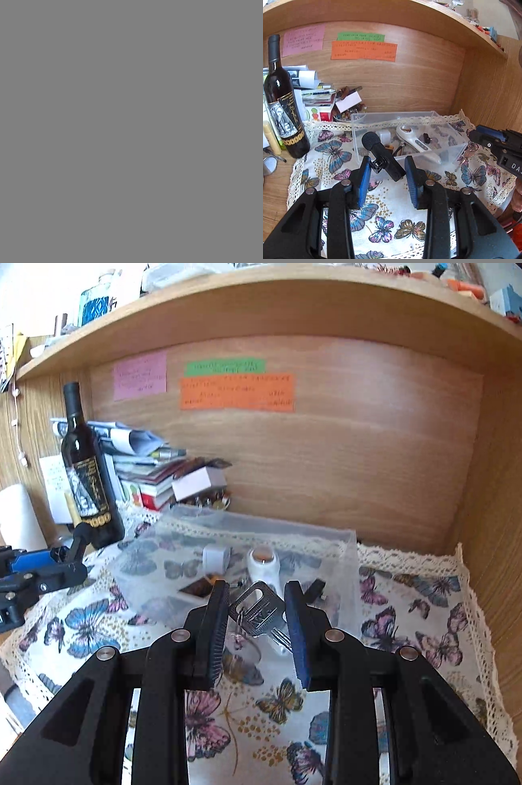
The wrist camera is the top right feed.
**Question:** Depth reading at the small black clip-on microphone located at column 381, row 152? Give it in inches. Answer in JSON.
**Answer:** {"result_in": 4.9}

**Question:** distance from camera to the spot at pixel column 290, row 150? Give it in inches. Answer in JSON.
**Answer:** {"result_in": 8.6}

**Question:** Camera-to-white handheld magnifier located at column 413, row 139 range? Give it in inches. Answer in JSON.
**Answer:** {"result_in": 12.7}

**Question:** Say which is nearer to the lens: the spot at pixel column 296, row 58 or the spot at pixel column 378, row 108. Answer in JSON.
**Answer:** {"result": "spot at pixel column 296, row 58"}

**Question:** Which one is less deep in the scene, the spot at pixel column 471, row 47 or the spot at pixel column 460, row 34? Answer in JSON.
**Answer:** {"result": "spot at pixel column 460, row 34"}

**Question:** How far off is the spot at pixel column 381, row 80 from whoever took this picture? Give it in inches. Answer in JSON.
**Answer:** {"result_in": 15.6}

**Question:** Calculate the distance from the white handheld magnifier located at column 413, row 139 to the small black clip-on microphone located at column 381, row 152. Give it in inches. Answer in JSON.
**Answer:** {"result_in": 8.3}

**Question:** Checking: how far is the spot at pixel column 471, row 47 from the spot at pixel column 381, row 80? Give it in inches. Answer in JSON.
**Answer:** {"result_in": 15.3}

